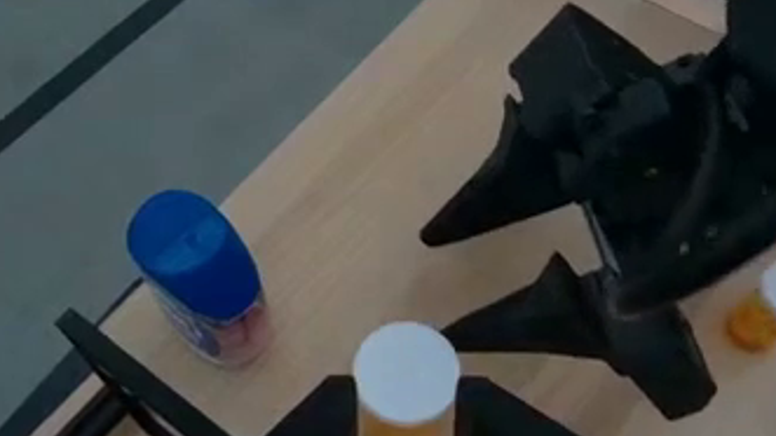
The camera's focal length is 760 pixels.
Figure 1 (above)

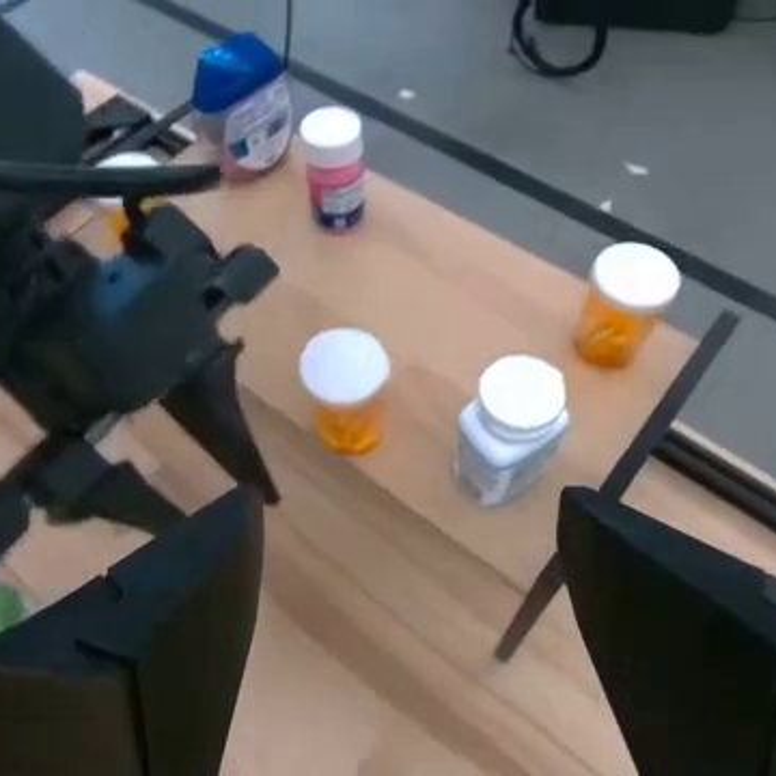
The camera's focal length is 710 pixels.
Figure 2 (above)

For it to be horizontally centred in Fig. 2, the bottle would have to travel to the left.
